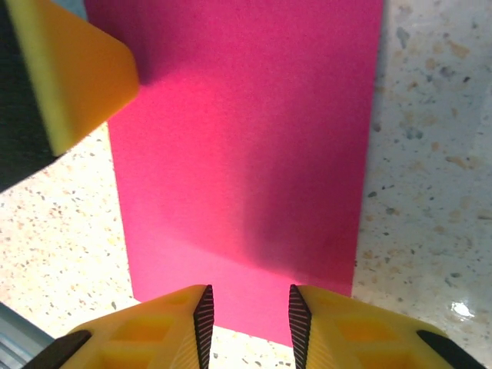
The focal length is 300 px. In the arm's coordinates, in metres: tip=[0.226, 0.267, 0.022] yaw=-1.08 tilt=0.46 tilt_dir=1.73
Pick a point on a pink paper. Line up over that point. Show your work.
Pink paper: at (240, 142)
Going straight down, the gripper lands at: (269, 273)
Offset right in the image ≈ -0.010 m
Offset up in the image ≈ 0.046 m
Image right, in the arm's axes = (cos(yaw), sin(yaw)) = (cos(-1.08), sin(-1.08)) = (0.471, -0.882)
Image up, in the arm's axes = (-sin(yaw), cos(yaw)) = (0.882, 0.471)
Move = offset right · image right + offset up · image up = -0.010 · (0.471, -0.882) + 0.046 · (0.882, 0.471) = (0.036, 0.030) m
Goal = tip + move = (0.226, 0.267) + (0.036, 0.030) = (0.262, 0.297) m
Length of the move = √(0.036² + 0.030²) = 0.047 m
Already lined up (within 0.02 m)? 0.047 ≥ 0.02, so no
